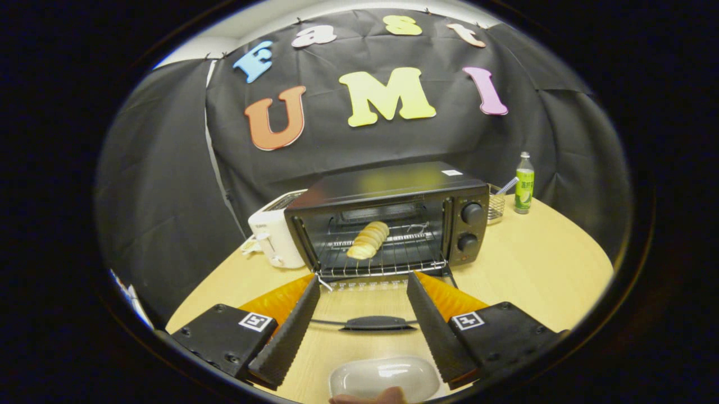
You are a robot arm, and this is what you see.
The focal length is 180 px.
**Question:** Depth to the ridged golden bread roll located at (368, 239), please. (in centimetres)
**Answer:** 29.8 centimetres

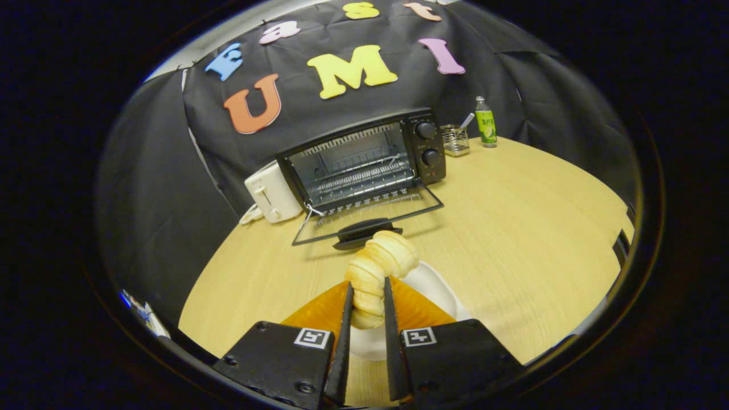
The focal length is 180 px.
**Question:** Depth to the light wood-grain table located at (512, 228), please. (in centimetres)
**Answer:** 21.7 centimetres

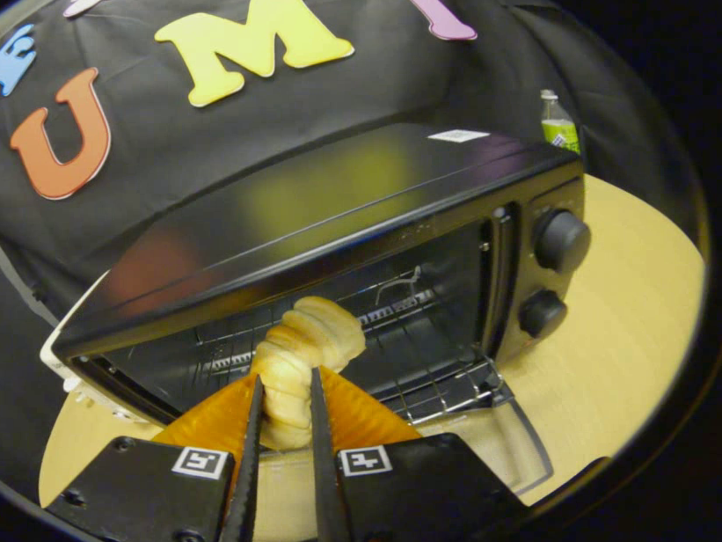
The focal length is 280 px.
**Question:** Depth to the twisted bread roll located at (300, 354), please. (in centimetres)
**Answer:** 14.0 centimetres

